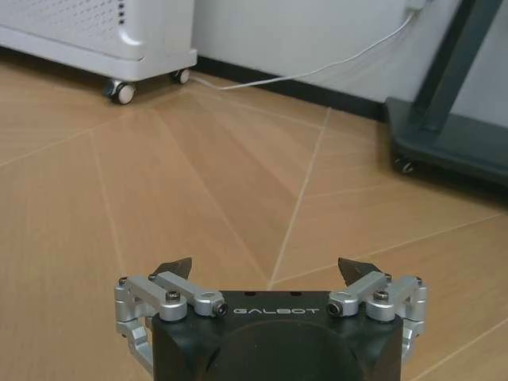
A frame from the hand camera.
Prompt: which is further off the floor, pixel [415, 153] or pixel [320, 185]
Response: Pixel [415, 153]

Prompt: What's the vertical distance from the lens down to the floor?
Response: 0.264 m

